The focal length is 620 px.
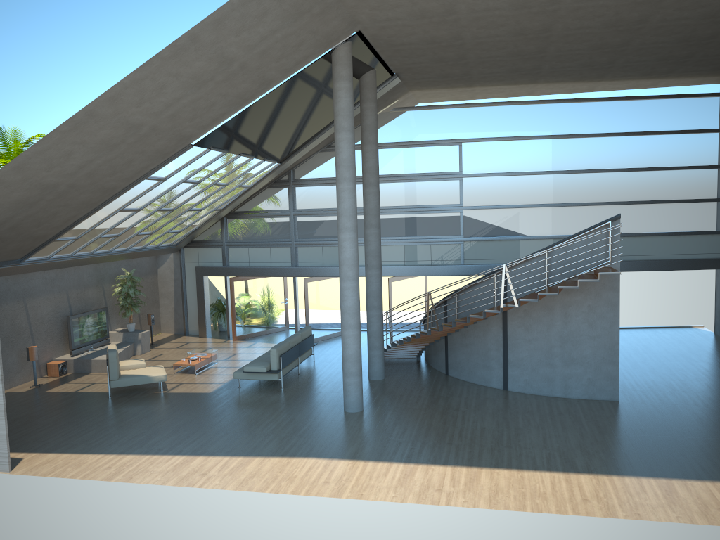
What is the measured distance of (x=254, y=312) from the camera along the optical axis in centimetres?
1975

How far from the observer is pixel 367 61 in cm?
1294

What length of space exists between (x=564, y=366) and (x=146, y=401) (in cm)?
864

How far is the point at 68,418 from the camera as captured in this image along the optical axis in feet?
40.0

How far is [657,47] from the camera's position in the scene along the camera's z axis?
13.3 metres

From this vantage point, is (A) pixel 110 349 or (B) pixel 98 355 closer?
(A) pixel 110 349

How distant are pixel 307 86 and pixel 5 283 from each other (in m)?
8.40

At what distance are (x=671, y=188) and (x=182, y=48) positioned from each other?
13.9 meters

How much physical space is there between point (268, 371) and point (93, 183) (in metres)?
5.24

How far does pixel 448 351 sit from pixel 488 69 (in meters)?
6.77

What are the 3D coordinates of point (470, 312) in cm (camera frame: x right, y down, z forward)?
(240, 93, 1363)

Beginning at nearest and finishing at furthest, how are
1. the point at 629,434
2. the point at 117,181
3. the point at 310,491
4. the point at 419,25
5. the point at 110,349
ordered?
the point at 310,491, the point at 629,434, the point at 419,25, the point at 117,181, the point at 110,349

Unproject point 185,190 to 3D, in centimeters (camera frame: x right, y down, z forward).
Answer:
(-411, -188, 1472)

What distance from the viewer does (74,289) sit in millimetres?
16697

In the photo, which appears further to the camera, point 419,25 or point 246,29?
point 419,25

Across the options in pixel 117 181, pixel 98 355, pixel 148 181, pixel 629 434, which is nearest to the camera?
pixel 629 434

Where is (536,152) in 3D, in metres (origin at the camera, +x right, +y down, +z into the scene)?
(4.86, -3.22, 17.14)

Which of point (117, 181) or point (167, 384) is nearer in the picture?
point (117, 181)

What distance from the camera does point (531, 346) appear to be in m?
12.7

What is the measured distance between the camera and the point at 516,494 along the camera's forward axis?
27.3 ft

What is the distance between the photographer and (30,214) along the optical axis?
11.3m

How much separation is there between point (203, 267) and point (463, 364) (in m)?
9.46

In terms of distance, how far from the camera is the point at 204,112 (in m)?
11.1
